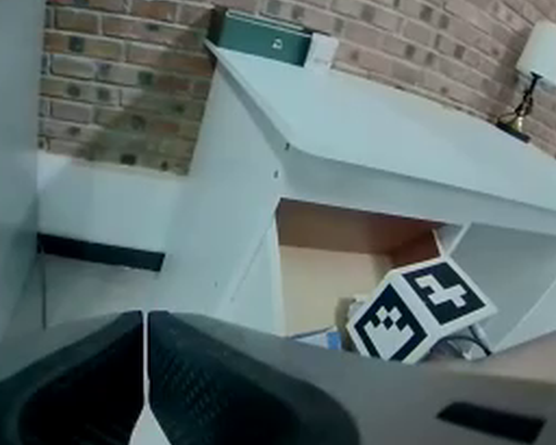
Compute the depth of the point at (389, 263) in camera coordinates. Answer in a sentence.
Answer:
The range from the camera to the point at (389, 263) is 0.63 m.
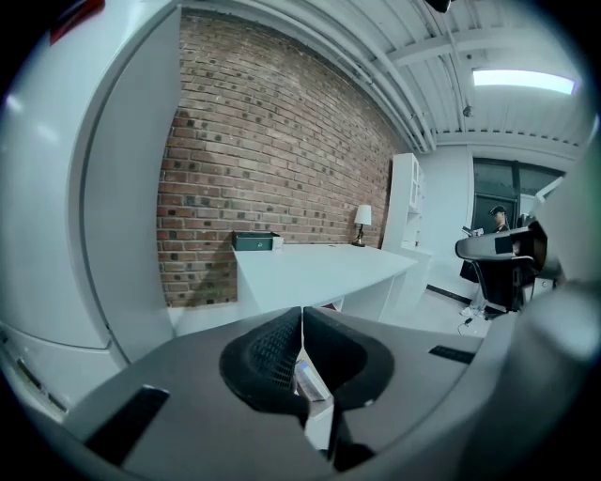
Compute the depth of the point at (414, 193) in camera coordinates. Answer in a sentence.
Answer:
The range from the camera to the point at (414, 193) is 1.65 m.
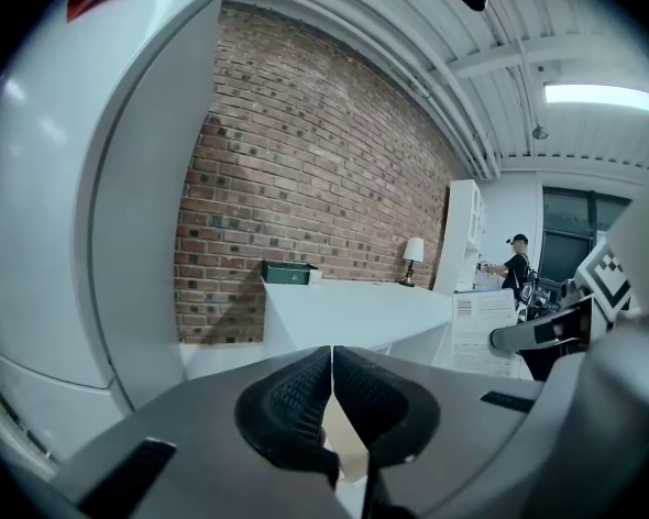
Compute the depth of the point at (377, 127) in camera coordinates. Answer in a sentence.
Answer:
The range from the camera to the point at (377, 127) is 1.05 m.
